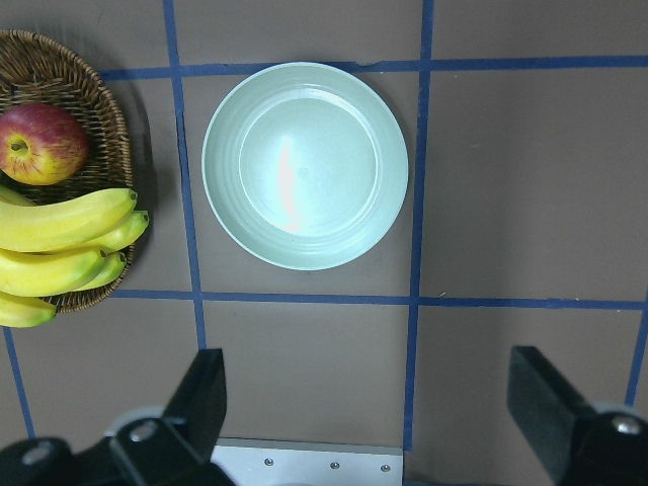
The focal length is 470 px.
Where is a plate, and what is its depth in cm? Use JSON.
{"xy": [305, 152], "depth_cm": 46.5}
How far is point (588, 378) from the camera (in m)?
0.515
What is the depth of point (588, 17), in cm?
41.4
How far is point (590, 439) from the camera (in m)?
0.097
